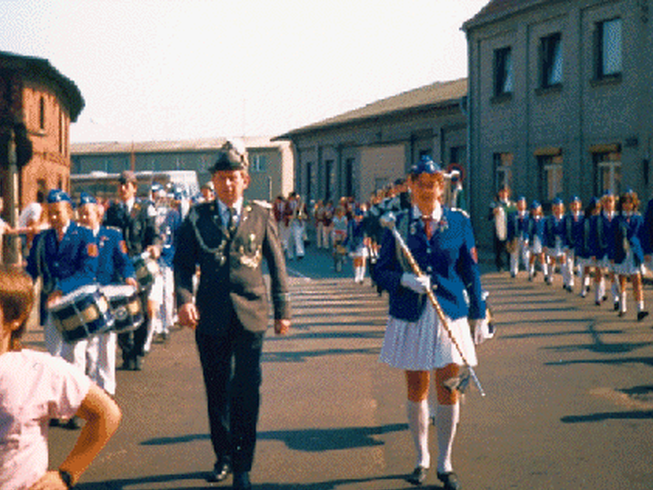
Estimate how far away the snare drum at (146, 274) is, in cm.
965.6
